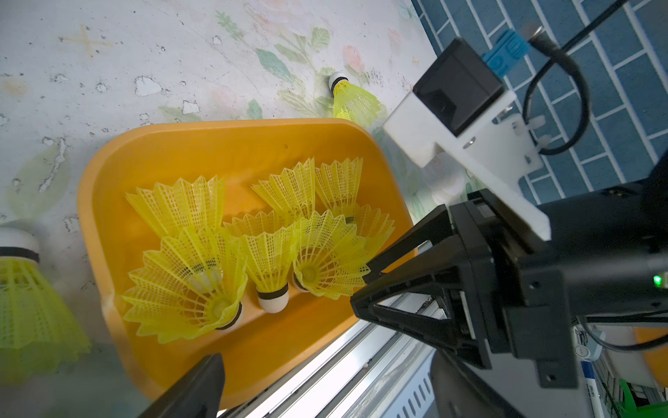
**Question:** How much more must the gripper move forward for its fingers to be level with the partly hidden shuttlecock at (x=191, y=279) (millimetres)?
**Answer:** 67 millimetres

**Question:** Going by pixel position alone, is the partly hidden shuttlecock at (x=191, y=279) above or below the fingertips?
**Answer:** above

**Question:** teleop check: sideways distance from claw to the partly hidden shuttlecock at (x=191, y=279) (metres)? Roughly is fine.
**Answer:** 0.09 metres left

